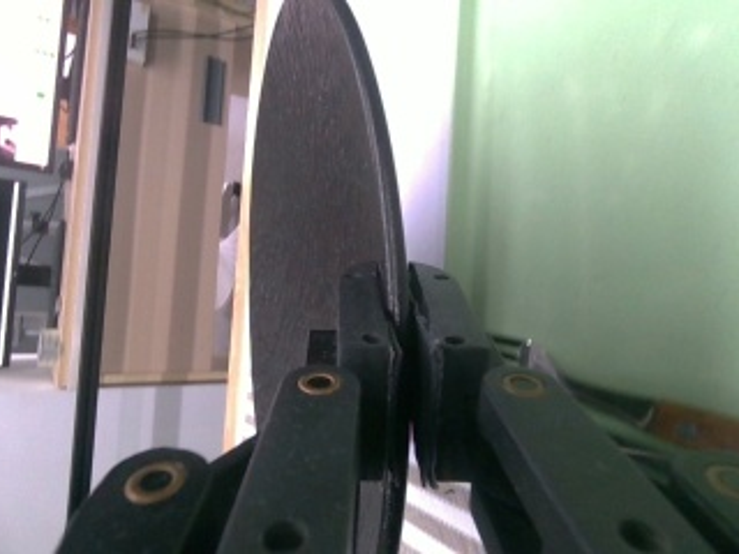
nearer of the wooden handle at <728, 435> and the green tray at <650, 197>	The wooden handle
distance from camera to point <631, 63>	20.1cm
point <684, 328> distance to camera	17.7cm
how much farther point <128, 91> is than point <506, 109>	120.4cm
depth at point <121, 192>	144.1cm
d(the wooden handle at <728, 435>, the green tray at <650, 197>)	8.4cm
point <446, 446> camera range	7.8cm
